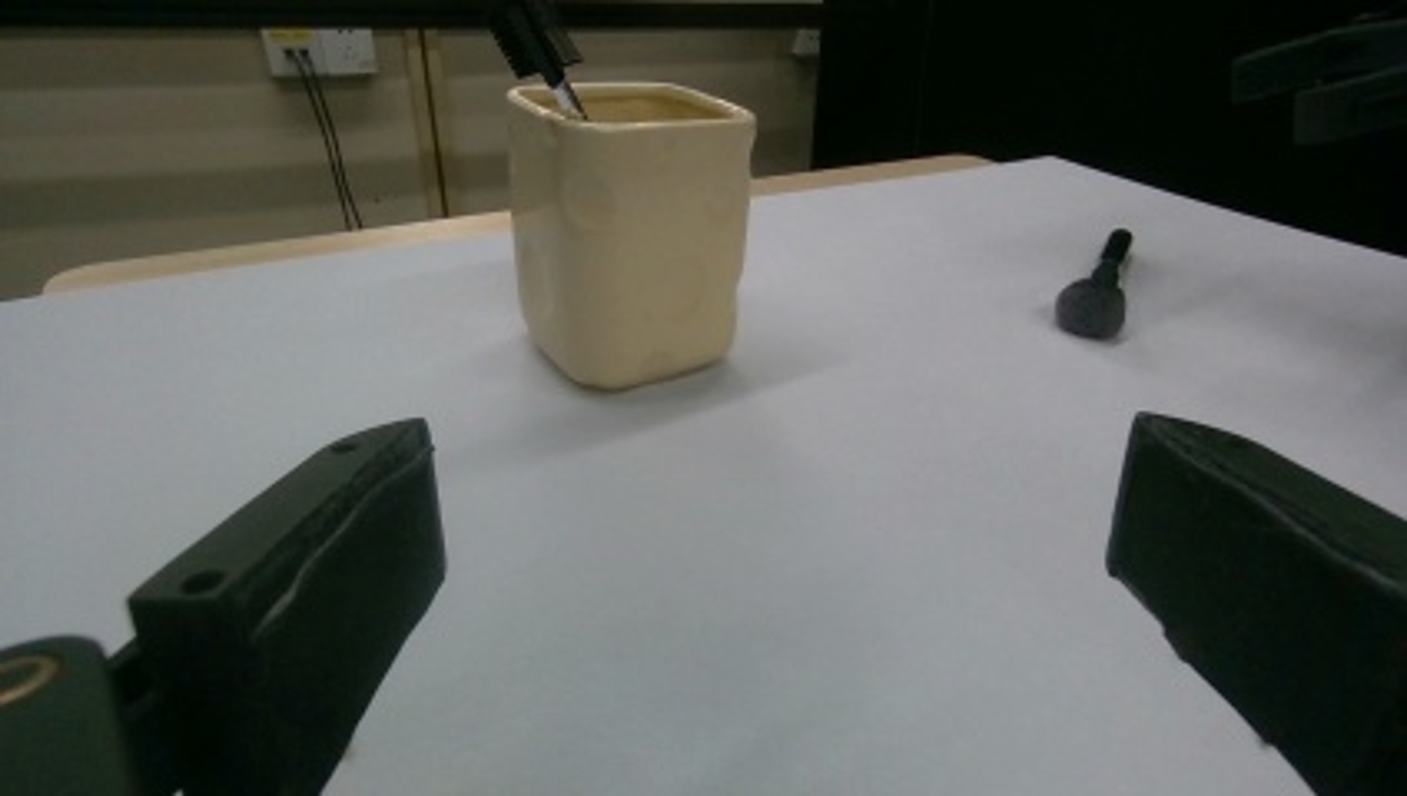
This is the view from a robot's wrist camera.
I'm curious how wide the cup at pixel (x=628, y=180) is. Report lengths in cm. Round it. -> 9
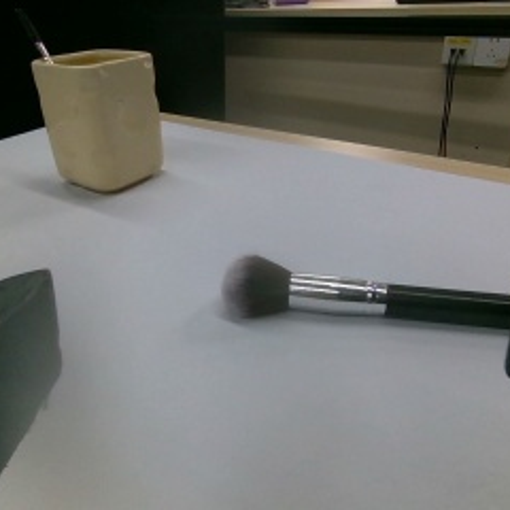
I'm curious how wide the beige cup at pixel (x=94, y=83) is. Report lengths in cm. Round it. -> 10
